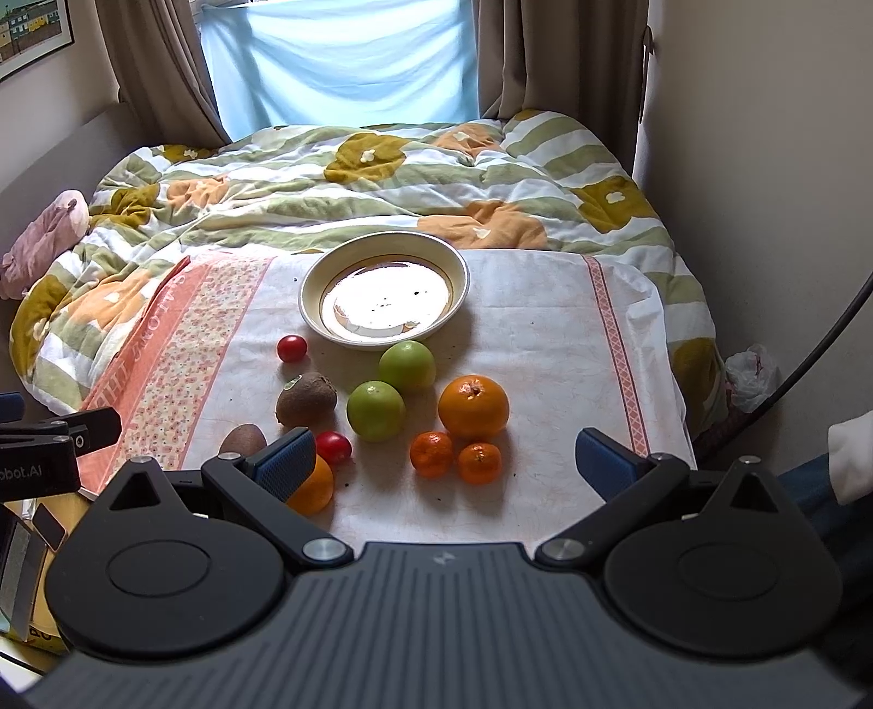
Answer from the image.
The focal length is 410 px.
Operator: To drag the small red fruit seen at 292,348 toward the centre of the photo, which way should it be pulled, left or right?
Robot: Right.
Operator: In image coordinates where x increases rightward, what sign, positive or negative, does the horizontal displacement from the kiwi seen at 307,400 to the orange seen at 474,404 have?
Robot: Positive.
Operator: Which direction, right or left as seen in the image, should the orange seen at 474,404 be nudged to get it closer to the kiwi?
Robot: Left.
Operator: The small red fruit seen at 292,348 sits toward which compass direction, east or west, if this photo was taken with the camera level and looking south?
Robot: East.
